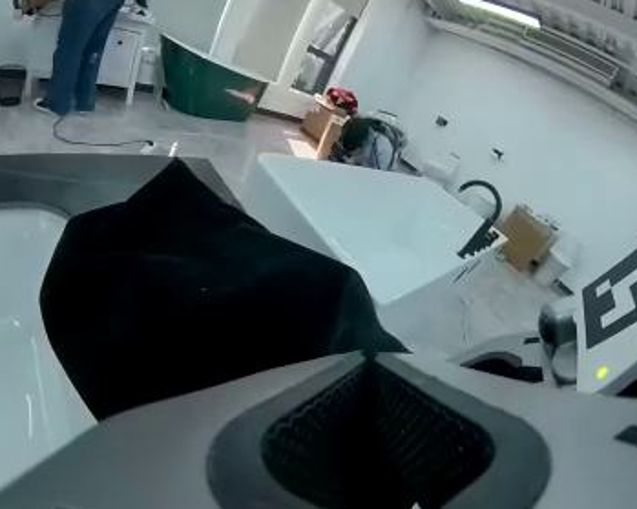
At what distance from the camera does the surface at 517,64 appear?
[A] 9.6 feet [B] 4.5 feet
A
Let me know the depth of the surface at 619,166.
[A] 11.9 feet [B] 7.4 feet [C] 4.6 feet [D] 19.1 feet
B
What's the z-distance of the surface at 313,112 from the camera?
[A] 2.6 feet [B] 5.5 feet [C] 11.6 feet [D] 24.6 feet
C
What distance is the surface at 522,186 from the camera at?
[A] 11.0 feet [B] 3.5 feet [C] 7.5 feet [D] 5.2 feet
A
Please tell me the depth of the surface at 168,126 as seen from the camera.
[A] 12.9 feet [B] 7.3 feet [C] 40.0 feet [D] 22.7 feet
B
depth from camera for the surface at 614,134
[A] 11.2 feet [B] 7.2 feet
B
